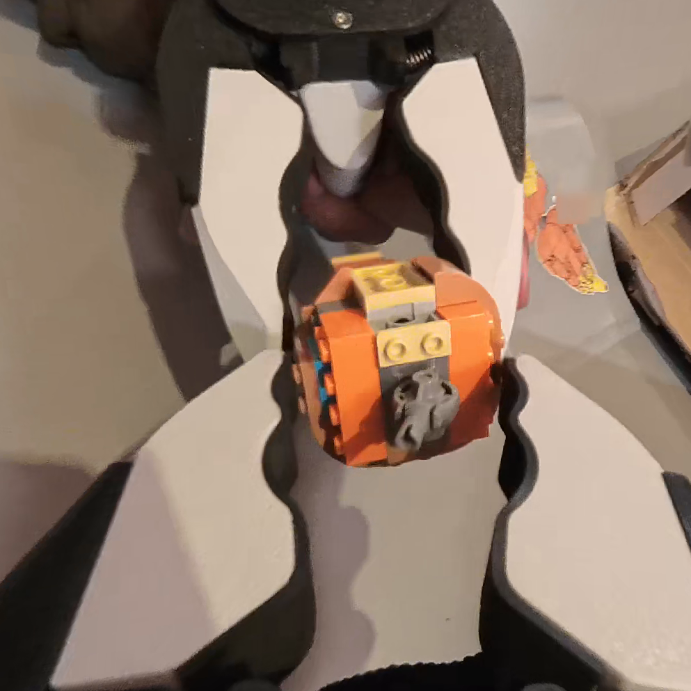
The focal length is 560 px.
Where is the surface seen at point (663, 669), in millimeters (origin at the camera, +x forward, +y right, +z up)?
(57, 37, -37)

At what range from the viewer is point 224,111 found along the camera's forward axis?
6.50 inches

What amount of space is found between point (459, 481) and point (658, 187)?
0.886 ft

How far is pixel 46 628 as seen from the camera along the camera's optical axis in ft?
0.221

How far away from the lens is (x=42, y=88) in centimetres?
27.3

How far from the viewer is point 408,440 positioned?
123 mm

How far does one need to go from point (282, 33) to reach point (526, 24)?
0.380m

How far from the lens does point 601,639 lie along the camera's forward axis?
6.1 cm

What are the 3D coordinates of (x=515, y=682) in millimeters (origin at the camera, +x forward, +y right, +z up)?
(71, 24, -46)

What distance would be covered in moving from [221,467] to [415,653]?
16.7 centimetres

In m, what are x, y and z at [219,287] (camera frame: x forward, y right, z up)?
(0.157, -0.032, 0.014)

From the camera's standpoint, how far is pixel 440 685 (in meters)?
0.208

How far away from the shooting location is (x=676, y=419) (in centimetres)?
32.8

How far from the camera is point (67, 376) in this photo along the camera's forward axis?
0.720ft

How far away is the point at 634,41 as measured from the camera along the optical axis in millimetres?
530
